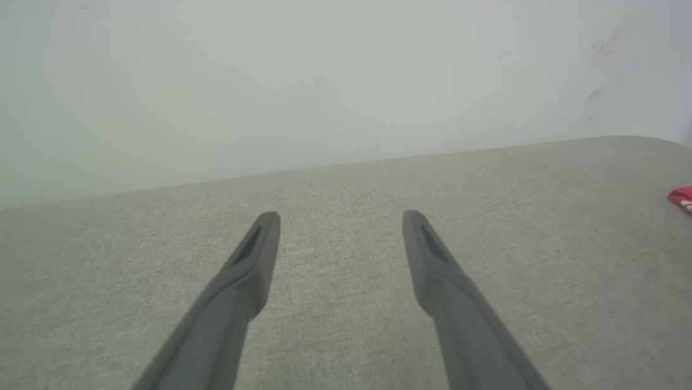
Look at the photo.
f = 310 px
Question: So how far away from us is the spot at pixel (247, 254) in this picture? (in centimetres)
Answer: 8.9

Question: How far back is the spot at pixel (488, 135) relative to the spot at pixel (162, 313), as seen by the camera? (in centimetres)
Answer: 42.3

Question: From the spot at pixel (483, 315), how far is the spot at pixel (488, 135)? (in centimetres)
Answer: 60.8

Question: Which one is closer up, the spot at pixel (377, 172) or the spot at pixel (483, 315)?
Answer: spot at pixel (483, 315)

